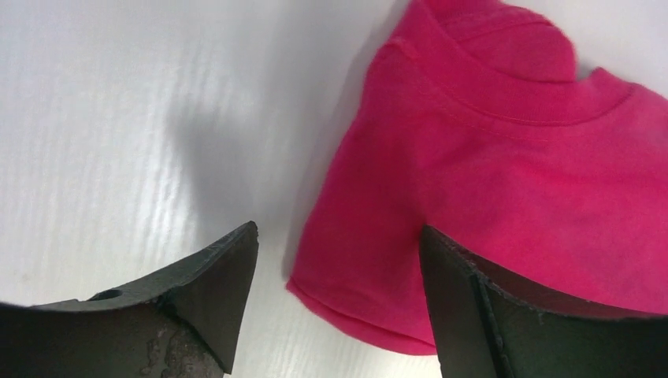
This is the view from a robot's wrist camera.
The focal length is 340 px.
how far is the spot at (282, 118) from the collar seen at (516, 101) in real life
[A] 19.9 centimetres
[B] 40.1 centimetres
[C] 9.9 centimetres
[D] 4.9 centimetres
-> [C] 9.9 centimetres
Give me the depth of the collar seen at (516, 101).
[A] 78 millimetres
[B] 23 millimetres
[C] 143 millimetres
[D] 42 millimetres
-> [C] 143 millimetres
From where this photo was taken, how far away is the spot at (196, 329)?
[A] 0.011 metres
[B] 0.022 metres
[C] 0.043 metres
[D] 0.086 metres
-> [D] 0.086 metres
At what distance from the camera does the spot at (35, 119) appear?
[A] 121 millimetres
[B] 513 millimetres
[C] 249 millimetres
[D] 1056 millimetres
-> [A] 121 millimetres
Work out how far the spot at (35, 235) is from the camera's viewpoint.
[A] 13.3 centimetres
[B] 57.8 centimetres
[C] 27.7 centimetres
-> [A] 13.3 centimetres
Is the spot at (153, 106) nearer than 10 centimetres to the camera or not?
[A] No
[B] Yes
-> [A] No
